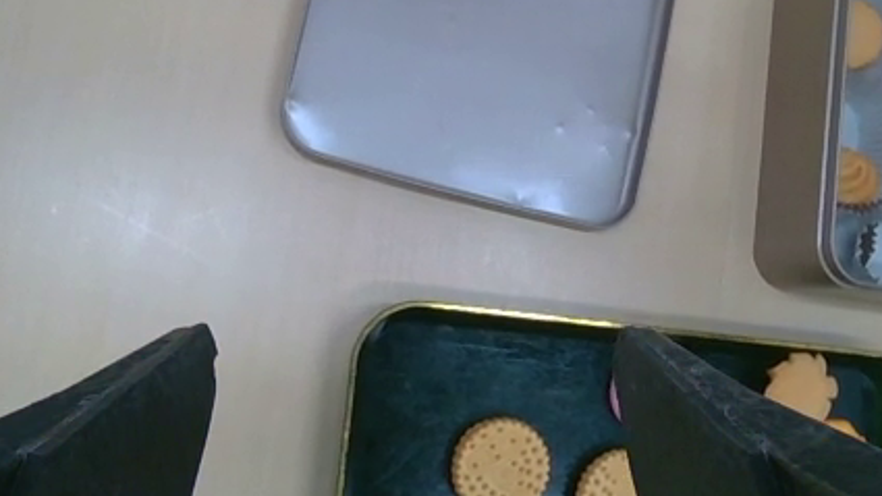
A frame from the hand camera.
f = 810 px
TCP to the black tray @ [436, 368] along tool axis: 12.4 centimetres
